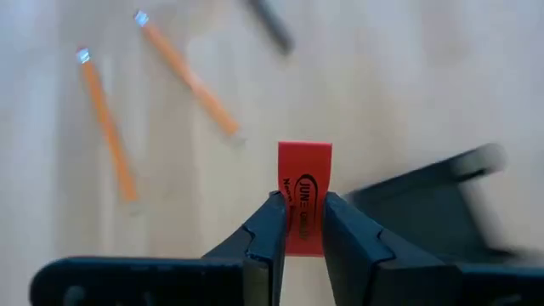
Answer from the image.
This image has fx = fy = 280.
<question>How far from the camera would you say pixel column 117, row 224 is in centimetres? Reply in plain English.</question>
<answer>The depth is 26 cm.</answer>
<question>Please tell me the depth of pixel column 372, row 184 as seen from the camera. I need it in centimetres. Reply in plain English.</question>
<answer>Approximately 25 cm.</answer>
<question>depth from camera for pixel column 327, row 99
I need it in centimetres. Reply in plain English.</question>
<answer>Maybe 27 cm.</answer>
